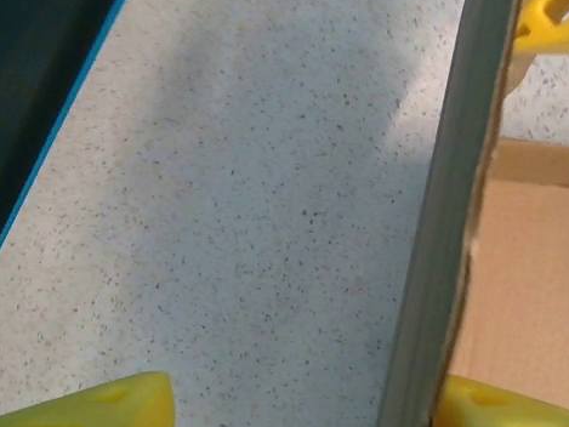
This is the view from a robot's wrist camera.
Question: Would you say the point at (252, 317) or the point at (557, 301) is farther from the camera?
Answer: the point at (252, 317)

Question: Need depth of the point at (194, 49) from the camera.
Answer: 42.0 cm

Question: How far back from the lens is the point at (454, 267)?
Answer: 7.6 cm

